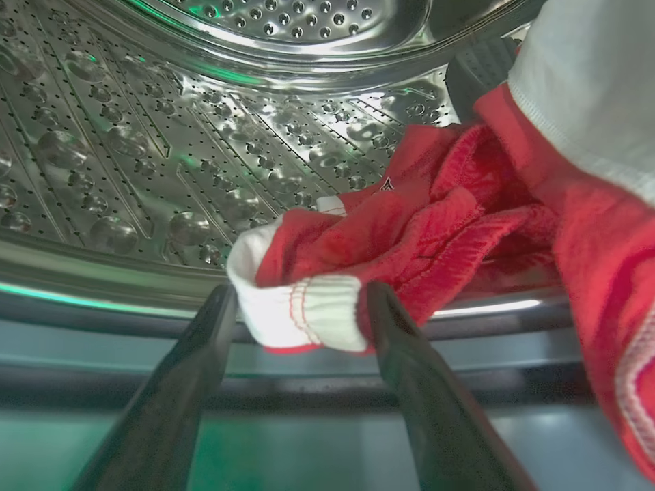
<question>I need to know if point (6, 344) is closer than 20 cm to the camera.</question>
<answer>yes</answer>
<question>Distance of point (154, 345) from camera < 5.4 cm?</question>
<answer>no</answer>
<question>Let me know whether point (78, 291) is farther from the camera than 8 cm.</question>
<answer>yes</answer>
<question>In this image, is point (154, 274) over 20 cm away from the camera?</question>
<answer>no</answer>
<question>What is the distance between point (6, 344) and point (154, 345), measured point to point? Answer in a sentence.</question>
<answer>My estimate is 4.6 cm.</answer>
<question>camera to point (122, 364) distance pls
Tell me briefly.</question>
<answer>Estimated at 11.0 cm.</answer>
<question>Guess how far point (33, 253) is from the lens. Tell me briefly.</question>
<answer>11.1 cm or so.</answer>
